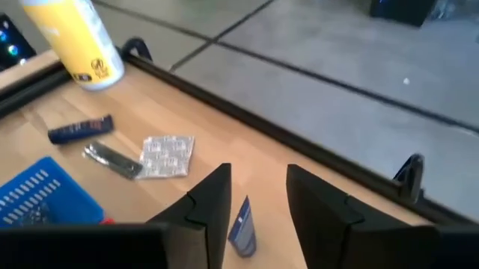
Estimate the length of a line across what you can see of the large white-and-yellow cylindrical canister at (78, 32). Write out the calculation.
Actual size ≈ 10.9 cm
Edge pixels: (54, 51), (100, 17)
Size in pixels = √((100 − 54)² + (51 − 17)²) = 57 px
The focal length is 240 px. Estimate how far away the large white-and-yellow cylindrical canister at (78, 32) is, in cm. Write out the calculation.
Distance from the camera = focal length × actual size / size in pixels = 240 × 10.9 / 57 = 45.9 cm
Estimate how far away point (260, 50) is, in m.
2.105
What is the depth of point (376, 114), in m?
1.545
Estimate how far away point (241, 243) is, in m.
0.249
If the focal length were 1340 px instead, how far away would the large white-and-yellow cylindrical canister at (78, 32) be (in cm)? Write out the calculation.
Distance from the camera = focal length × actual size / size in pixels = 1340 × 10.9 / 57 = 256.2 cm
